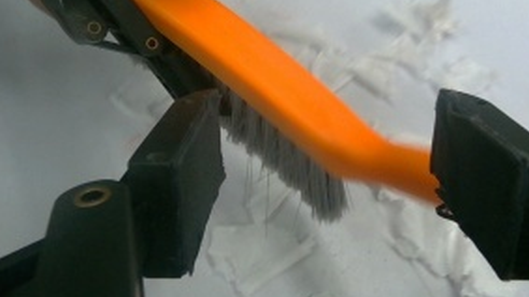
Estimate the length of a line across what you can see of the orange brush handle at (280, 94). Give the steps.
Actual size ≈ 2.3 cm
Edge pixels: (265, 117), (300, 67)
Size in pixels = √((300 - 265)² + (117 - 67)²) = 61 px
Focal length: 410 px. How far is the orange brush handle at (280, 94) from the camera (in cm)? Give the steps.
Distance from the camera = focal length × actual size / size in pixels = 410 × 2.3 / 61 = 15.5 cm
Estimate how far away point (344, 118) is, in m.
0.140
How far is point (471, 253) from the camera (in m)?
0.226
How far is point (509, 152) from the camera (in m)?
0.073
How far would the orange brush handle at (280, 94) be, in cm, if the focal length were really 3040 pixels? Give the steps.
Distance from the camera = focal length × actual size / size in pixels = 3040 × 2.3 / 61 = 114.6 cm
